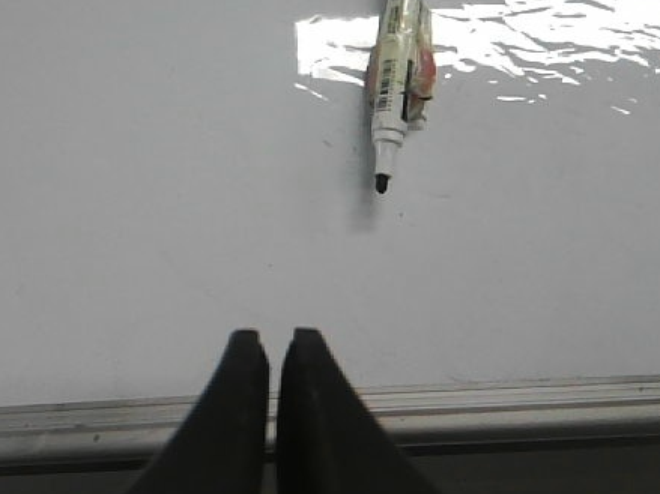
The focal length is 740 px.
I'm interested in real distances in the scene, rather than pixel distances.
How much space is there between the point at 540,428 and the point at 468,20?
18.0 cm

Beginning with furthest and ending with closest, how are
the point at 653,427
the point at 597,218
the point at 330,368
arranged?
the point at 597,218, the point at 653,427, the point at 330,368

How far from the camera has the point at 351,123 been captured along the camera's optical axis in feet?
1.079

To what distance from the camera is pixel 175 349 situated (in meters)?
0.301

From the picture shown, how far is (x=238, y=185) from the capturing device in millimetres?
319

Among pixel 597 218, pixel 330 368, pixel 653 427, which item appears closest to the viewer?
pixel 330 368

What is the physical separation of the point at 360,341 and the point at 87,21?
19.2 centimetres

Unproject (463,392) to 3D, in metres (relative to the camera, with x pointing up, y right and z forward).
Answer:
(-0.057, 0.052, 0.305)

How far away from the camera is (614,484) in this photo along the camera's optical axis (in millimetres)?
321

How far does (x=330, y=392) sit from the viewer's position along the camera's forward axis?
9.4 centimetres

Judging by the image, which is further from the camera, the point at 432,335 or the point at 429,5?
the point at 429,5

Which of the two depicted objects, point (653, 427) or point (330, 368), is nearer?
point (330, 368)

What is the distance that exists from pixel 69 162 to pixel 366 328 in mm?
146

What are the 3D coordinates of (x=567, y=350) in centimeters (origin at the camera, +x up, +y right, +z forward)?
(-4.1, 9.5, 31.3)

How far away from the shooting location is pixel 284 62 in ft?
1.097

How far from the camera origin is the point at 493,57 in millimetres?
340

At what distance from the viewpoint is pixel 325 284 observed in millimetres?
311

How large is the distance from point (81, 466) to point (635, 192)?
0.252m

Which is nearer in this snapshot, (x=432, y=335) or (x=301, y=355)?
(x=301, y=355)

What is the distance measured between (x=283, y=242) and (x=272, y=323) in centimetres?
3.4

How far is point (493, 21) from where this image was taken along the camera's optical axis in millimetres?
344

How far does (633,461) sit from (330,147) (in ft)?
0.570

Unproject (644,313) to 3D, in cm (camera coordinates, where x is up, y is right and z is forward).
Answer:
(-2.6, 12.7, 31.9)
